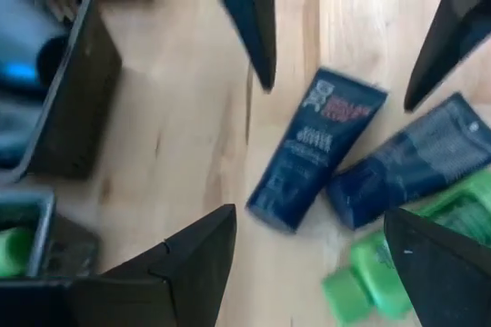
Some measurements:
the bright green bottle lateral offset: 0.078 metres right
